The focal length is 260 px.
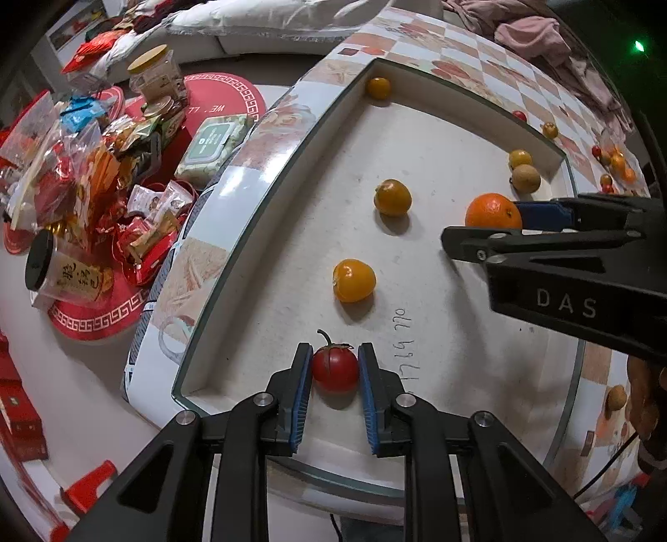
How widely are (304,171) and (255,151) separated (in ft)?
0.185

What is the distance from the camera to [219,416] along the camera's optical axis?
0.235 feet

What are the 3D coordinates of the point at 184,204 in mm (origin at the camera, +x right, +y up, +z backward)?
(-224, 118, -321)

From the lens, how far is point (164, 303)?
13.9 cm

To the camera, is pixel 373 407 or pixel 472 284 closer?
pixel 373 407

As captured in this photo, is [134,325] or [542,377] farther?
[134,325]

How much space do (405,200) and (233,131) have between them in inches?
13.99

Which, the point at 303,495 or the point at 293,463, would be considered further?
the point at 303,495

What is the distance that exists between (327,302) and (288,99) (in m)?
0.189

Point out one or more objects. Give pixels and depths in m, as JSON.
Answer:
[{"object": "white tray floor", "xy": [327, 208], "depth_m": 0.152}, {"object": "red cherry tomato", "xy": [336, 370], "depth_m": 0.110}]

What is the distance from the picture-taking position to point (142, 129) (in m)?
0.308

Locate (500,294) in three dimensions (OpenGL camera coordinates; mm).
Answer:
(54, -3, -72)

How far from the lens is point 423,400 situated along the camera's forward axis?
0.075m

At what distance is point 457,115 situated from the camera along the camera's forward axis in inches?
7.30

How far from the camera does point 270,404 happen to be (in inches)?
2.91

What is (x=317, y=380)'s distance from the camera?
112 mm

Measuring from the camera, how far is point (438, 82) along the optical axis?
164 mm

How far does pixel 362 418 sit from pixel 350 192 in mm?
133
